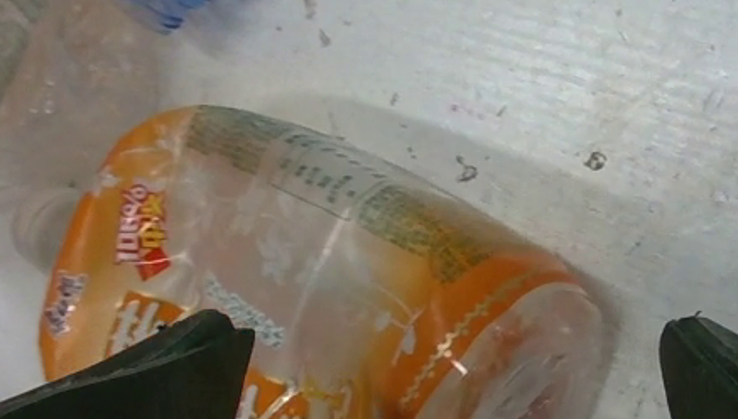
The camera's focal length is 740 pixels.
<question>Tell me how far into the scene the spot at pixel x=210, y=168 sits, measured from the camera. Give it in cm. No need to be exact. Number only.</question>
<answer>20</answer>
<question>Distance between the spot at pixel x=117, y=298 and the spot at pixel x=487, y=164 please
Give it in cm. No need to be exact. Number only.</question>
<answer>11</answer>
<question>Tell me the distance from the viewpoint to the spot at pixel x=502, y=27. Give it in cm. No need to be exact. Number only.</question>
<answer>20</answer>
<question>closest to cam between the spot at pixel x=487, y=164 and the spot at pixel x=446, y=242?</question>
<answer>spot at pixel x=446, y=242</answer>
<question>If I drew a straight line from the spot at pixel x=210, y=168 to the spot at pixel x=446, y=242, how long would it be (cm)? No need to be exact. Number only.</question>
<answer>7</answer>
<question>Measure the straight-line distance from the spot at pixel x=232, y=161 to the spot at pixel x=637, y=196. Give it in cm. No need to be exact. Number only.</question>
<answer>10</answer>
